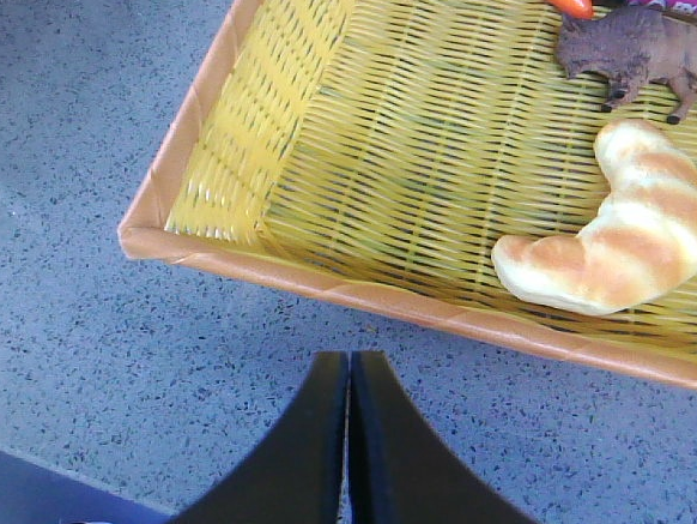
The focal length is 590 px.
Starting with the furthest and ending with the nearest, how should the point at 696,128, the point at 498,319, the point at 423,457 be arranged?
the point at 696,128 > the point at 498,319 > the point at 423,457

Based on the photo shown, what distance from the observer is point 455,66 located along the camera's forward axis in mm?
337

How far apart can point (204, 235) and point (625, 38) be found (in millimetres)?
244

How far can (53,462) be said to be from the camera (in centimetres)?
26.6

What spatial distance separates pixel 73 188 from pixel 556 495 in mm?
283

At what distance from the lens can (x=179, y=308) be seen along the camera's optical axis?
0.955ft

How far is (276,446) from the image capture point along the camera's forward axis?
0.079 meters

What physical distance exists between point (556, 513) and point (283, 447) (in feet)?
0.703

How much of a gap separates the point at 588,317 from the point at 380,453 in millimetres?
216

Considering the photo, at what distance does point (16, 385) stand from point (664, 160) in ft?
1.045

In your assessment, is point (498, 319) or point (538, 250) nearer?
point (498, 319)

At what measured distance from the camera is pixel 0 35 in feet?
1.180

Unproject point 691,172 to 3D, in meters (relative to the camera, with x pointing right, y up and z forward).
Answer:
(0.157, 0.041, 0.271)

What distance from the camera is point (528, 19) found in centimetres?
35.1

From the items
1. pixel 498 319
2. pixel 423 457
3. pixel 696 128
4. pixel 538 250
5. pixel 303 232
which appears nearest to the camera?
pixel 423 457

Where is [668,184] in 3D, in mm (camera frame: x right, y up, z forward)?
(142, 35, 263)

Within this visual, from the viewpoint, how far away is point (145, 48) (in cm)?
35.7

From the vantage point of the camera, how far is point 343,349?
28.0cm

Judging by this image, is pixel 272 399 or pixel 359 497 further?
pixel 272 399

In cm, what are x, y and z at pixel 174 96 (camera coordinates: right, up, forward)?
(-10.2, 9.7, 34.4)

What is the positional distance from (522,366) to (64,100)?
292 millimetres

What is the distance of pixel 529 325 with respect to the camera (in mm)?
205

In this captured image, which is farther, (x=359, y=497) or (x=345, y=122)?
(x=345, y=122)
